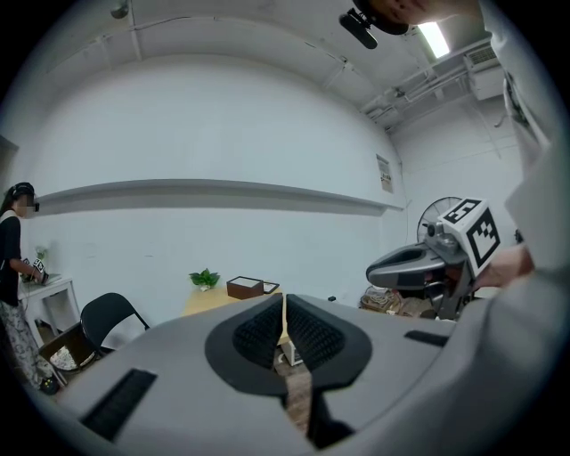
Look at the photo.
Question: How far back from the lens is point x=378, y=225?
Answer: 183.3 centimeters

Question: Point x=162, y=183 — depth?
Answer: 72.0 centimeters

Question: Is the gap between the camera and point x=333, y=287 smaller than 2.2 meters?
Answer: yes

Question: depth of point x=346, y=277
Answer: 148.2 centimeters

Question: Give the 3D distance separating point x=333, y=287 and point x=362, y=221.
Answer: 93.6 centimeters

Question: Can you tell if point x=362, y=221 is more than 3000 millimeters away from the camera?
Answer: no

